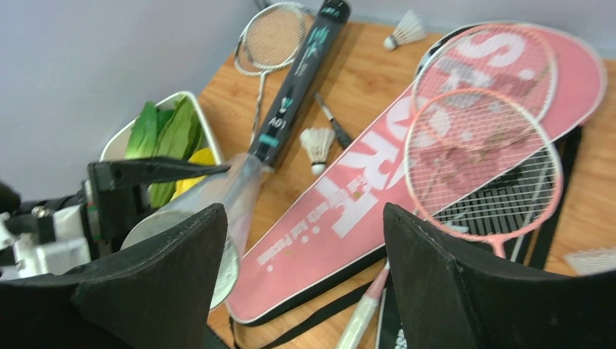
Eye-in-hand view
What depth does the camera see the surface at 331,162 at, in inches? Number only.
23.1
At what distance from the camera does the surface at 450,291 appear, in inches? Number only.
2.7
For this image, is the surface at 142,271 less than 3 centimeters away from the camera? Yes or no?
No
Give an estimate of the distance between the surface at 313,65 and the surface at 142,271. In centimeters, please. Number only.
59.9
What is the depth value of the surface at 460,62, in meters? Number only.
0.537
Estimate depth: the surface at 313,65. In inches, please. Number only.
24.4
